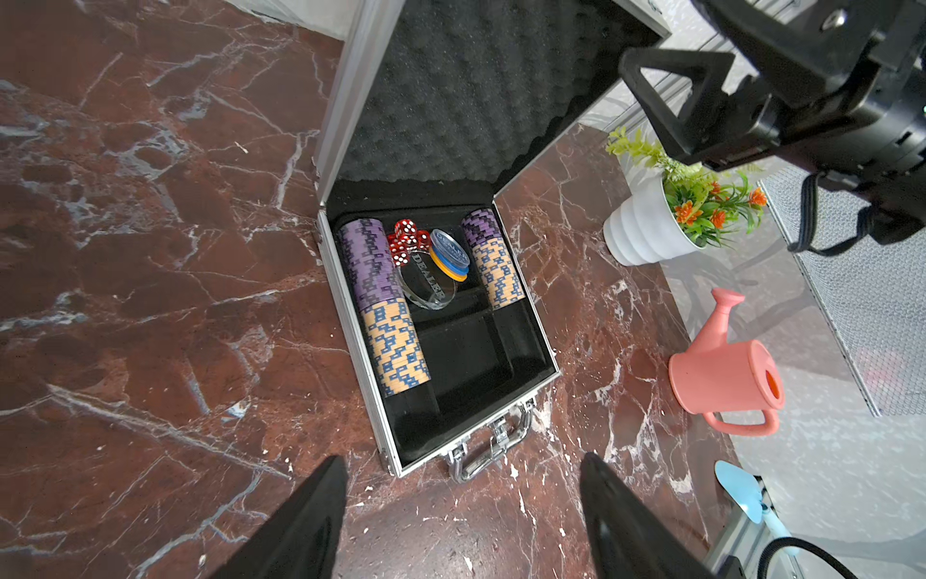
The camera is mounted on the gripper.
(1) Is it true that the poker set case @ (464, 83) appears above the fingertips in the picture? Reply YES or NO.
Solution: YES.
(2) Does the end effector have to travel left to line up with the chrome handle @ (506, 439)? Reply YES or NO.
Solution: NO.
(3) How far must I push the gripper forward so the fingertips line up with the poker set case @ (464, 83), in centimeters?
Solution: Approx. 19.7 centimeters.
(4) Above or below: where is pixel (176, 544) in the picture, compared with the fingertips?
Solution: Below.
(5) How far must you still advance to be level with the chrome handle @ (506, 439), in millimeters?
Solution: Approx. 157 millimeters.
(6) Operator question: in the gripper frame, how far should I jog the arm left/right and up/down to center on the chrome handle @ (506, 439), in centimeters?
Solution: 4.4 centimeters to the right / 17.7 centimeters down.
